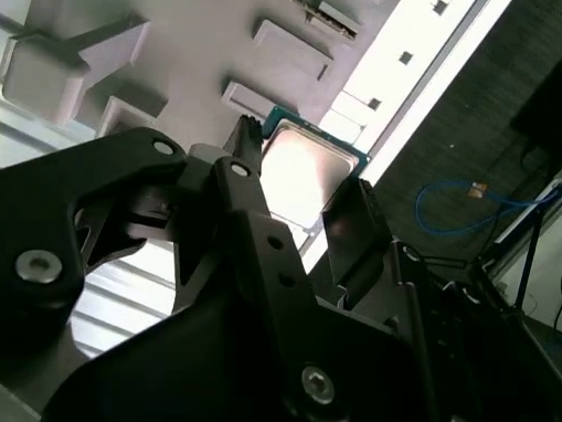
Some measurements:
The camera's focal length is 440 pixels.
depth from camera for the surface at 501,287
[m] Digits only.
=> 1.351
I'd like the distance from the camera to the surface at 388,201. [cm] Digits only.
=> 134.2
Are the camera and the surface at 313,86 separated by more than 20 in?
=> No.
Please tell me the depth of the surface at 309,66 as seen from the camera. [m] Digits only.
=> 0.306
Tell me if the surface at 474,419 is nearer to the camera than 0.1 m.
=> Yes.
